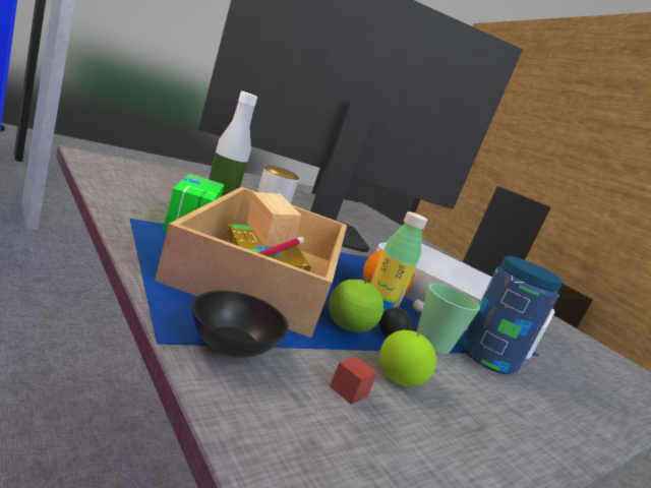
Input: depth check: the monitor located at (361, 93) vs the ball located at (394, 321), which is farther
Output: The monitor
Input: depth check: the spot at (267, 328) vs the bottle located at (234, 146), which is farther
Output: The bottle located at (234, 146)
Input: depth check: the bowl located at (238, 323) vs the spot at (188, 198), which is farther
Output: The spot at (188, 198)
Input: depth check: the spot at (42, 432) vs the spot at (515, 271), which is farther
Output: The spot at (42, 432)
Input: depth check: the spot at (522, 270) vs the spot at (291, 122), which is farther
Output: The spot at (291, 122)
